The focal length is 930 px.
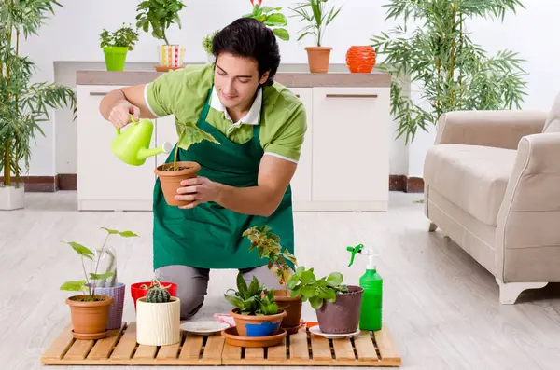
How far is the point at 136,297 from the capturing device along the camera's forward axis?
2.78 meters

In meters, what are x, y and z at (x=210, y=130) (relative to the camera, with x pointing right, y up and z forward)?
(-0.21, 0.17, 2.80)

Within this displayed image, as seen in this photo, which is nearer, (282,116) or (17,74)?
(282,116)

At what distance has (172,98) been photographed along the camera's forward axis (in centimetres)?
285

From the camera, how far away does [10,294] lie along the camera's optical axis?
3.28 metres

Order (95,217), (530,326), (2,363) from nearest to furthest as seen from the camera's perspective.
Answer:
1. (2,363)
2. (530,326)
3. (95,217)

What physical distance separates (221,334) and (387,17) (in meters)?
3.37

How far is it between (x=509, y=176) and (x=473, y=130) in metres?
1.10

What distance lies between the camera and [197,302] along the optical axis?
296cm

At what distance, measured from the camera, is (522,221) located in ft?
10.2

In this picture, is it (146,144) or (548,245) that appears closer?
(146,144)

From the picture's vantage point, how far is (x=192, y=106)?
9.23 feet

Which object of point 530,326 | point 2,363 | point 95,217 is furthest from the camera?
point 95,217

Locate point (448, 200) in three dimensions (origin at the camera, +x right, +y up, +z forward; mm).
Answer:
(735, -69, 4059)

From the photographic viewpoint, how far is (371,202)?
17.6ft

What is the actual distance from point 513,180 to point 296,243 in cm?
144

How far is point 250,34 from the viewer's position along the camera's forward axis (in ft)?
8.39

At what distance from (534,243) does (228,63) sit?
4.16 feet

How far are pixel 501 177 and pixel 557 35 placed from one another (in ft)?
9.84

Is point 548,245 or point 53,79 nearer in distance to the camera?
point 548,245

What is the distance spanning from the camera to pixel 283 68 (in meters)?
6.00

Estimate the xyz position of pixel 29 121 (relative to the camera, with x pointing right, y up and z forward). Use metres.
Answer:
(-1.40, 0.36, 5.21)

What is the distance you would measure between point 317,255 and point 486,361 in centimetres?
155
